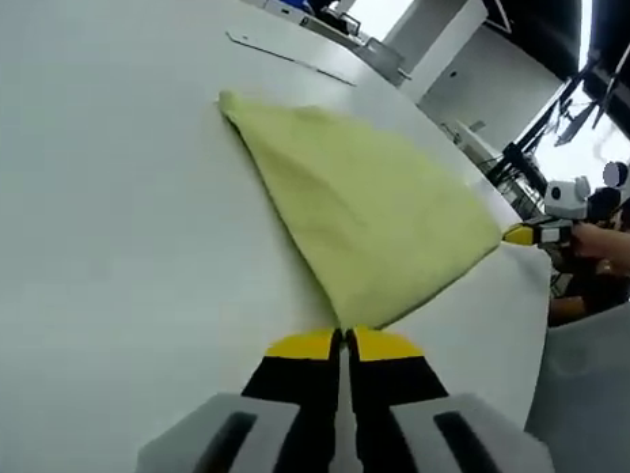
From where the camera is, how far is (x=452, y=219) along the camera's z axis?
29.4 centimetres

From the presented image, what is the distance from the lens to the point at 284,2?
1797mm

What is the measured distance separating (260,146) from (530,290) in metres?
0.40

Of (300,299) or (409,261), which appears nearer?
(300,299)

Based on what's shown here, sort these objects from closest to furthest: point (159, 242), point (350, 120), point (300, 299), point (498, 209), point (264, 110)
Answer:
point (159, 242) → point (300, 299) → point (264, 110) → point (350, 120) → point (498, 209)

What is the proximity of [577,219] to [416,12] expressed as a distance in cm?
440.4

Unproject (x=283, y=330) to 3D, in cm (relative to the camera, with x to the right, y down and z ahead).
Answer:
(-1.4, 4.1, 12.0)

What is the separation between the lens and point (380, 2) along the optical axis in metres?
4.02

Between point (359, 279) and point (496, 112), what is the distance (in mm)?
4909

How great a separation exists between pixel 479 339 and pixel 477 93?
16.294 feet

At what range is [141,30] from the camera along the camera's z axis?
228 millimetres

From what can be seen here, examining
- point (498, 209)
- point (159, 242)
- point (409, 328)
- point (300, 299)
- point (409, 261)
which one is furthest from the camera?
point (498, 209)

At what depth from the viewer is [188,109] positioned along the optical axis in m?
0.18

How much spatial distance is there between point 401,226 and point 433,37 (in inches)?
165.52

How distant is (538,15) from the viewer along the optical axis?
2004 mm

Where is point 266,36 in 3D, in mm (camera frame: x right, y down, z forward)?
(-108, -399, 471)

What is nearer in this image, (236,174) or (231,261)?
(231,261)

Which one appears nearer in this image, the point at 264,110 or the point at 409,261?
the point at 409,261

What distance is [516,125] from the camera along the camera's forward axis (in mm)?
3449

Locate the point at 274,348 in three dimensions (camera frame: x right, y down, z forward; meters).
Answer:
(-0.015, 0.042, 0.101)

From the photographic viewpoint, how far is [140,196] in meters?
0.12

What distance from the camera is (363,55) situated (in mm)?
2390

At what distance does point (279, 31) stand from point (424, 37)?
379.0 cm
